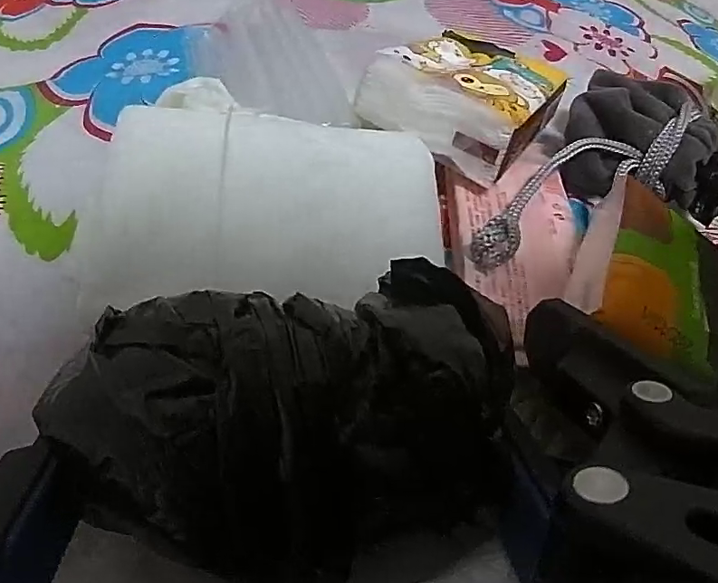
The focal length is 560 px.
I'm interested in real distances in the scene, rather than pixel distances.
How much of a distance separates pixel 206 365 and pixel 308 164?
0.069m

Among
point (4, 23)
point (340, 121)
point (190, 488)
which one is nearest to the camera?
point (190, 488)

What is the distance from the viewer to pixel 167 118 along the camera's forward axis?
13.1 cm

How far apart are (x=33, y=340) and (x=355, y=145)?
0.325 ft

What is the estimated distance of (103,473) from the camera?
3.05 inches

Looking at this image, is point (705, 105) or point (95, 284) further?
point (705, 105)

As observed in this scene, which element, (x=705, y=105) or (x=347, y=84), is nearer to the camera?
(x=347, y=84)

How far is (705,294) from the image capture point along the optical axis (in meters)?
0.119

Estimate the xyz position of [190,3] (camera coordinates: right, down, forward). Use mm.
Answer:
(-83, -148, 249)

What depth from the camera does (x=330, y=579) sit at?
0.283 feet

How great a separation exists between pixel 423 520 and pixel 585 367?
4.1 centimetres

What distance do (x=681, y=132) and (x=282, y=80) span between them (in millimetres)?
149

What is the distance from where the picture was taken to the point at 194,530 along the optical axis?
77 mm

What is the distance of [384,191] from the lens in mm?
137

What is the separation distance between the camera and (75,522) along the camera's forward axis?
8.4 cm

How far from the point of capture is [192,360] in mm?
80

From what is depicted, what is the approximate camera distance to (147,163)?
0.124 metres

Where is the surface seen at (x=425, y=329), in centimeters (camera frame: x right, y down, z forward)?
(1.1, 0.6, 9.1)

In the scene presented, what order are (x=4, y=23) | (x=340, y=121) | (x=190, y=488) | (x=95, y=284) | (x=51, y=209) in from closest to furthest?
(x=190, y=488) < (x=95, y=284) < (x=51, y=209) < (x=340, y=121) < (x=4, y=23)

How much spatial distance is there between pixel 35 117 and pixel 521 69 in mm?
183

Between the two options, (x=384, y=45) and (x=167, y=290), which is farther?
(x=384, y=45)

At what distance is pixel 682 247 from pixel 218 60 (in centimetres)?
18.7

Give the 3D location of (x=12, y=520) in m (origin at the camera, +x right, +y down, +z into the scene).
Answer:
(-0.048, 0.034, 0.064)
